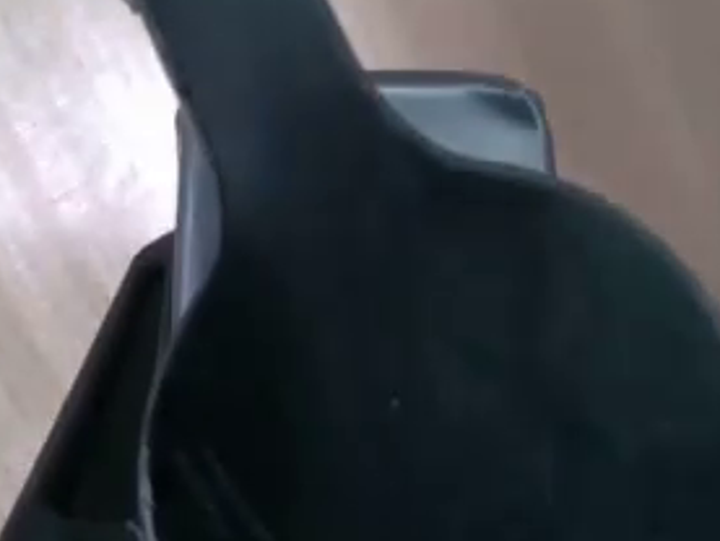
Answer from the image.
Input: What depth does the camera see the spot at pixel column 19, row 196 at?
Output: Approximately 25.6 centimetres.
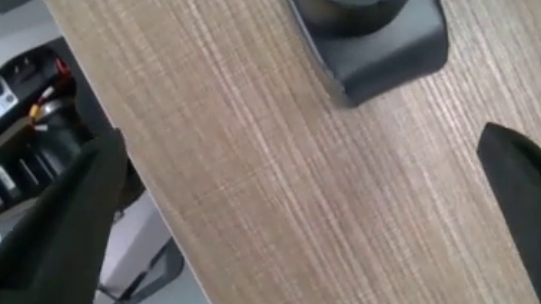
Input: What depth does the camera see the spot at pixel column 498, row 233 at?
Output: Approximately 23.0 centimetres.
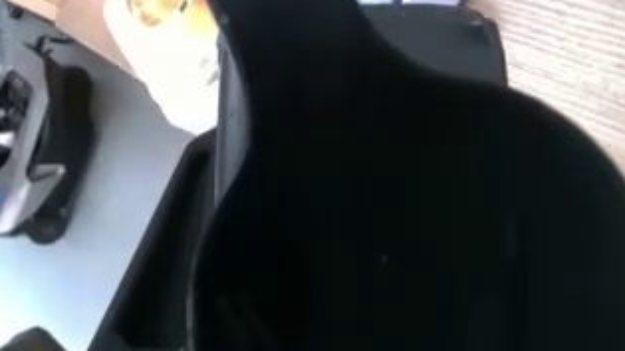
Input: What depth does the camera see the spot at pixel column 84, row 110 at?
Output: Approximately 212.8 centimetres.
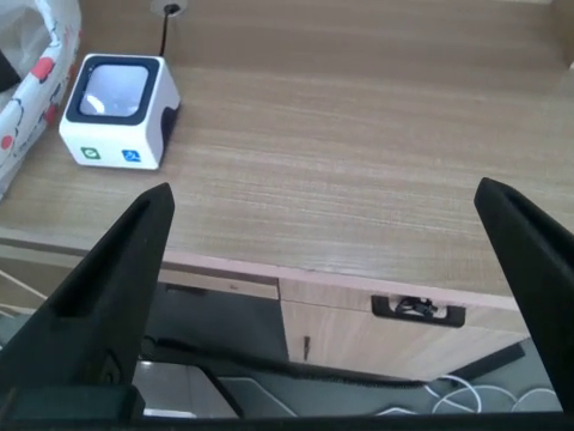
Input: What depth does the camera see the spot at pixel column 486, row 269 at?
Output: Approximately 39.0 centimetres.
